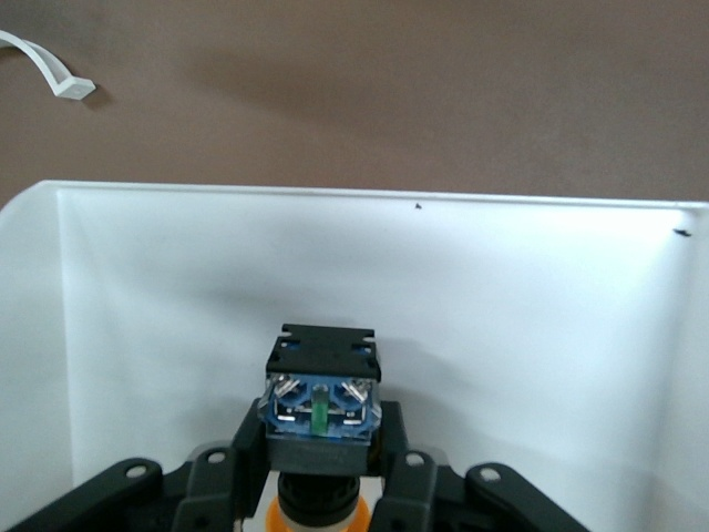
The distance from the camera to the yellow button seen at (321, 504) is 0.14 m.
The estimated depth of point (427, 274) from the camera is 0.17 m.
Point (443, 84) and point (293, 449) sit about 0.31 m from each other.
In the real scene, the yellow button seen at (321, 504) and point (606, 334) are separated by 0.12 m, point to point.
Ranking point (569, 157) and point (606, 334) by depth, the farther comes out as point (569, 157).
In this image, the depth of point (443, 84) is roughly 0.35 m.
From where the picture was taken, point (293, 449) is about 0.13 m away.
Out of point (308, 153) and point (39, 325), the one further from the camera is point (308, 153).
